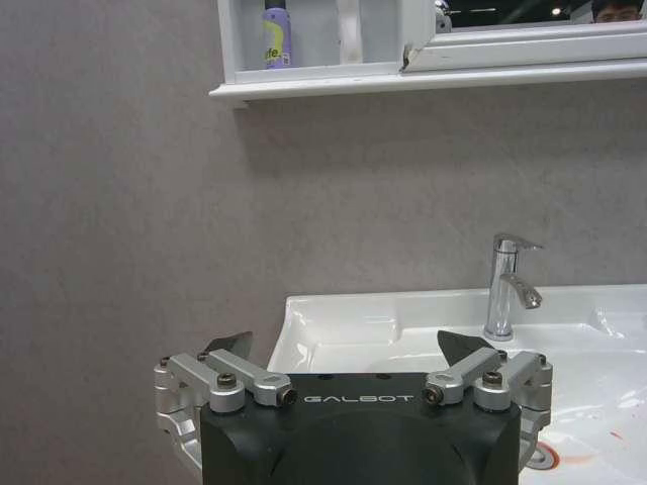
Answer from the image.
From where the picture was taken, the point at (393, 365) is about 66.8 cm away.
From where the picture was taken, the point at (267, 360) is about 82.0 cm away.
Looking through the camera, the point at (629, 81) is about 67.5 cm away.
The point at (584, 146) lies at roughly 70.2 cm from the camera.
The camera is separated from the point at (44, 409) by 87.7 cm.
